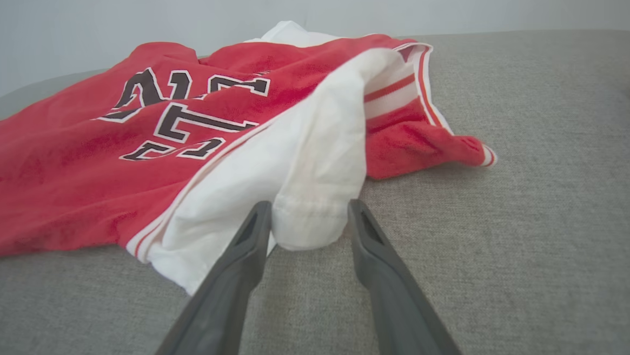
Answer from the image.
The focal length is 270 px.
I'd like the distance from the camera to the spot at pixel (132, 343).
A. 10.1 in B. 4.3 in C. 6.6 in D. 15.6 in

B

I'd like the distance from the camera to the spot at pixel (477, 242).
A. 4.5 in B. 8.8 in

A

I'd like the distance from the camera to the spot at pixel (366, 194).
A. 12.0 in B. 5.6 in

B

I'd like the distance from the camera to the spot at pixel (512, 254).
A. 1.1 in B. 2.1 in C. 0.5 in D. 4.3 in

D

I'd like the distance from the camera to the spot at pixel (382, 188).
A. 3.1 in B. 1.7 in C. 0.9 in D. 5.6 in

D

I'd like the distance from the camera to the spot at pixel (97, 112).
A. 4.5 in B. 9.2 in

B

